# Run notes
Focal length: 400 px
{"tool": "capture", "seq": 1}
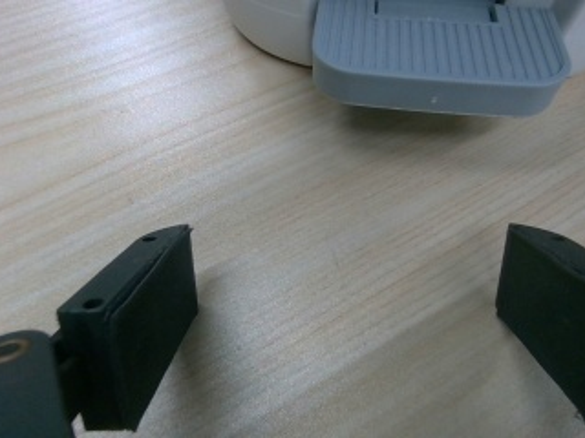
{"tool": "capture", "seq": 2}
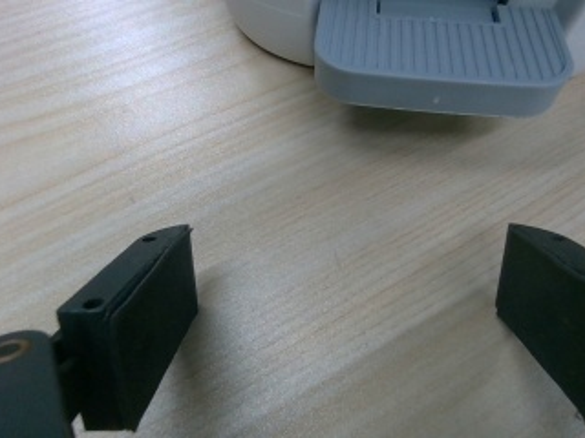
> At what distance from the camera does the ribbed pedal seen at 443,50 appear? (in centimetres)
10 centimeters
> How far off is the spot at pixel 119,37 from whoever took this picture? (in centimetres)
16 centimeters
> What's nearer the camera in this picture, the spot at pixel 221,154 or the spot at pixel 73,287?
The spot at pixel 73,287
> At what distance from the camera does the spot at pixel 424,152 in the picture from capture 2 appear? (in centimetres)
13 centimeters
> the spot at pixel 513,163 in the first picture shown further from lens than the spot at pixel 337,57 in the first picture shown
Yes
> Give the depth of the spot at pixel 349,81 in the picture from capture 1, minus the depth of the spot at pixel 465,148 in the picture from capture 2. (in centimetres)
-3 centimeters
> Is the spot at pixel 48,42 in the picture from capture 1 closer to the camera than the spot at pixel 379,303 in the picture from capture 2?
No
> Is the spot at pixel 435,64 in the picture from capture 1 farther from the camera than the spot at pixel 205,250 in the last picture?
No
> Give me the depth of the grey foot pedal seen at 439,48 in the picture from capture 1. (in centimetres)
10 centimeters
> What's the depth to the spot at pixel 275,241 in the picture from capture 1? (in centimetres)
12 centimeters
